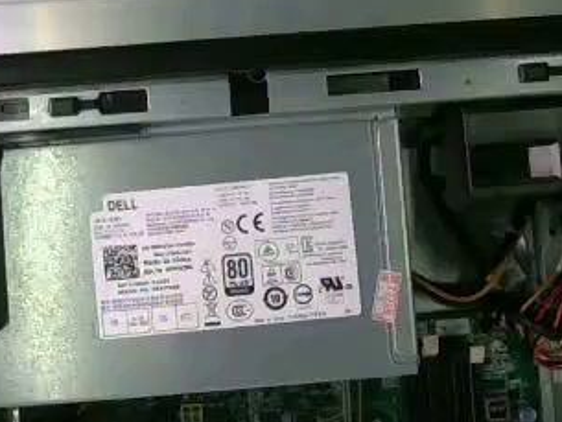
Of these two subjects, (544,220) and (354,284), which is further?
(544,220)

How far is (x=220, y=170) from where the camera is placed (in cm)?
21.5

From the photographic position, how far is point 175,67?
0.203 meters

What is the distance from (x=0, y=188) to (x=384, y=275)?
4.56 inches

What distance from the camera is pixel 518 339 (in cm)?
36.7

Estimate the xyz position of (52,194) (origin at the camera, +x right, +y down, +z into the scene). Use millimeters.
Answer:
(-67, -5, 211)

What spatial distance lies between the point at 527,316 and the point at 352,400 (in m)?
0.091

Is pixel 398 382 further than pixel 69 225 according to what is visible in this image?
Yes

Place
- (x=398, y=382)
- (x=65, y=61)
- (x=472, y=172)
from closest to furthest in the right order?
(x=65, y=61) → (x=472, y=172) → (x=398, y=382)

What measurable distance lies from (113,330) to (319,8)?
227 mm

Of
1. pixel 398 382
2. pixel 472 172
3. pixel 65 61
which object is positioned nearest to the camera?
pixel 65 61

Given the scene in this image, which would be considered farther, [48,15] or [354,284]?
[48,15]

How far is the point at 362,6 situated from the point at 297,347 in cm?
22.1

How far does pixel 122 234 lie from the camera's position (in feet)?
0.699

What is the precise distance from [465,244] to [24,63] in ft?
0.810

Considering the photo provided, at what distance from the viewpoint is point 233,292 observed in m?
0.216

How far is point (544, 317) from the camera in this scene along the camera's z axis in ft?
1.084

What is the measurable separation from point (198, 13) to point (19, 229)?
197mm

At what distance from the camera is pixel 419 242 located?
1.223 feet

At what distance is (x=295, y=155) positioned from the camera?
0.216m

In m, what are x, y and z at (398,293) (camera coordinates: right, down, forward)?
(0.035, 0.024, 0.220)

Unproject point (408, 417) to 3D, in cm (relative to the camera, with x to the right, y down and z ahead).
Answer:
(6.1, 9.9, 36.0)

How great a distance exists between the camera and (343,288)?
21.8 cm
